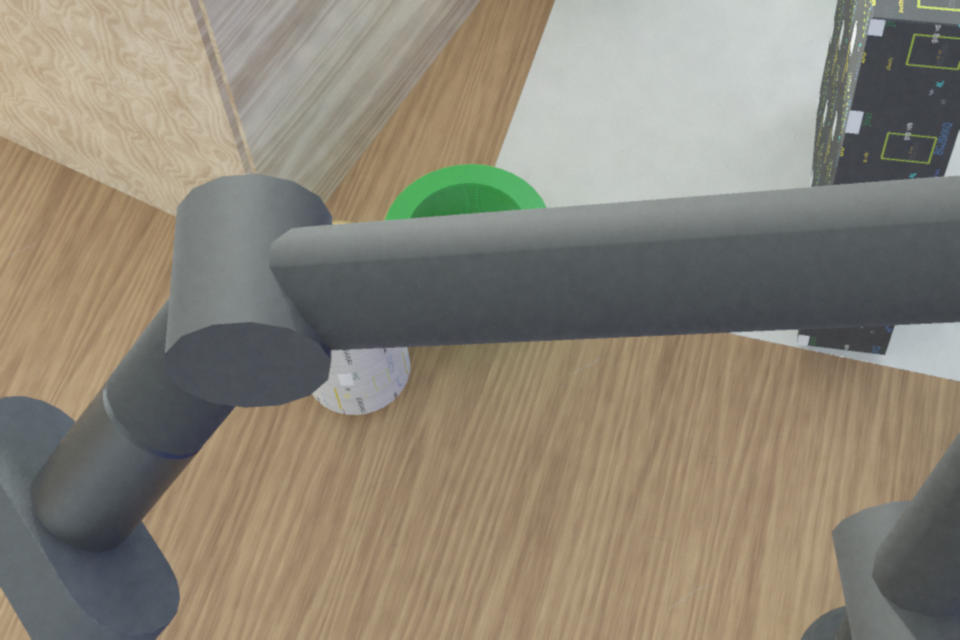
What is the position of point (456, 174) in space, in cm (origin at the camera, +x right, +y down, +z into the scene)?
(-1.5, -9.4, 93.5)

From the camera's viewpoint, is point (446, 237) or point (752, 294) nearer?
point (752, 294)

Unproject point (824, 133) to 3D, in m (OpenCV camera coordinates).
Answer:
(0.213, -0.115, 0.892)

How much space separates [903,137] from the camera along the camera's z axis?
28.61 inches

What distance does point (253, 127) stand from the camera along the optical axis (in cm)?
86.7

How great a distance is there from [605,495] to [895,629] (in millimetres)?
255

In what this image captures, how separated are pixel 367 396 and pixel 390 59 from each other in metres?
0.253

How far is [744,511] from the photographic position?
0.847 metres

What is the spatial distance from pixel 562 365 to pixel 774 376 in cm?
13.2

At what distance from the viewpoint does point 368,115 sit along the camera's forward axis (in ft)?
3.269

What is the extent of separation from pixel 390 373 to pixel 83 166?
29.6 centimetres

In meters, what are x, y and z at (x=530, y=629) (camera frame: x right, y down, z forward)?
(0.029, 0.175, 0.817)

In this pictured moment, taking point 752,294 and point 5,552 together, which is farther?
point 5,552

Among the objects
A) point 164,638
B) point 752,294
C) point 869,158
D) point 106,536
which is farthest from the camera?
point 164,638

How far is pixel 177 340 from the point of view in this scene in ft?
1.663

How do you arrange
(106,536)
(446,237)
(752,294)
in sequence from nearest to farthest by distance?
(752,294) < (446,237) < (106,536)

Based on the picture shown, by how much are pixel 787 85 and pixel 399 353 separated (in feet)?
1.170

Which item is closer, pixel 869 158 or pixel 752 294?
pixel 752 294

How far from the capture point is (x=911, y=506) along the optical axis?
602 millimetres

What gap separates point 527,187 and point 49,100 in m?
0.322

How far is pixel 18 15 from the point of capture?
880 millimetres

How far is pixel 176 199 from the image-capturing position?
3.183 feet

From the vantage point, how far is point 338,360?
2.752 feet
